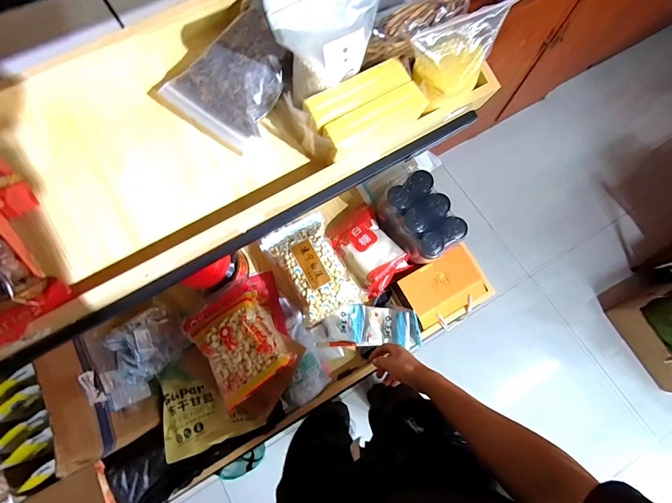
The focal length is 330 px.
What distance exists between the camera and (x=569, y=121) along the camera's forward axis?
4.776ft

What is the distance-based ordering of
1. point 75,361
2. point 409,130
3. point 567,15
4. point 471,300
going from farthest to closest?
point 567,15
point 471,300
point 75,361
point 409,130

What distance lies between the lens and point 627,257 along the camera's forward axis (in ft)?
4.319

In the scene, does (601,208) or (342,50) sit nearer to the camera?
(342,50)

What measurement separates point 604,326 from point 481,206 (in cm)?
66.1

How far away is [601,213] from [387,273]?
46.59 inches

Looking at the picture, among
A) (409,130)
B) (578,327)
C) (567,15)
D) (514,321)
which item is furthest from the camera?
(514,321)

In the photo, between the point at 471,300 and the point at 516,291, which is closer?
the point at 471,300

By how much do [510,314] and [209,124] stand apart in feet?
4.678

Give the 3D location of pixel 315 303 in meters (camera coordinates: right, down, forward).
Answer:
(-0.043, 0.110, 0.688)

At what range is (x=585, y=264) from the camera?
1.349 metres

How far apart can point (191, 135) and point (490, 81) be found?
0.465m

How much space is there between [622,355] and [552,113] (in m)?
1.060

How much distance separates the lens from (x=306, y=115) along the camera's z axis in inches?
17.38

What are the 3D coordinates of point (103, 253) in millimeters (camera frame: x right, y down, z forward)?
(-333, 3, 470)

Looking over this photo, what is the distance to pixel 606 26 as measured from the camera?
1.356 meters

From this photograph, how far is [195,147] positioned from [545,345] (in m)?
1.502

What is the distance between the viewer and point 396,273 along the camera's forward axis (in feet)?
2.668

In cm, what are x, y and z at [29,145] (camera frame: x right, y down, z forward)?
(-43.7, -15.2, 46.8)

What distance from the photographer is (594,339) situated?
4.166 ft

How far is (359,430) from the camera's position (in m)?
1.229

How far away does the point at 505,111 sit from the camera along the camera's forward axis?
1.448 m

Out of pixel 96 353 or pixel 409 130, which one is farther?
pixel 96 353
